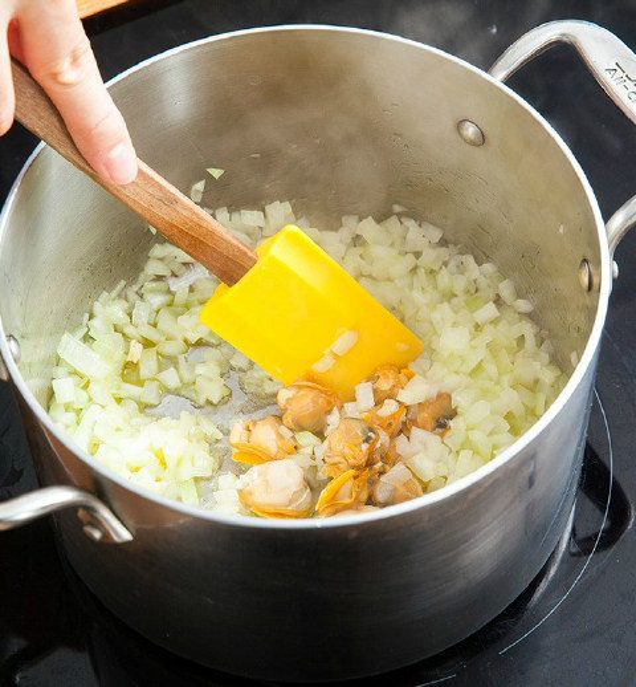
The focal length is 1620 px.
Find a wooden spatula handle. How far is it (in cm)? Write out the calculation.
Location: (139, 190)
Endpoints: (15, 86), (245, 269)
Size in pixels = √((245 − 15)² + (269 − 86)²) = 294 px
Actual size ≈ 10.2 cm
Depth = focal length × actual size ÷ size in pixels = 1620 × 10.2 ÷ 294 = 56.2 cm
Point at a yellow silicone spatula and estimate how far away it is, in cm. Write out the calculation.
Location: (259, 284)
Endpoints: (16, 101), (406, 364)
Size in pixels = √((406 − 16)² + (364 − 101)²) = 470 px
Actual size ≈ 17.5 cm
Depth = focal length × actual size ÷ size in pixels = 1620 × 17.5 ÷ 470 = 60.3 cm
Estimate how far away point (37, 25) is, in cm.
47.8
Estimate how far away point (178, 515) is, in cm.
46.8
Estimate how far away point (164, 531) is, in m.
0.480
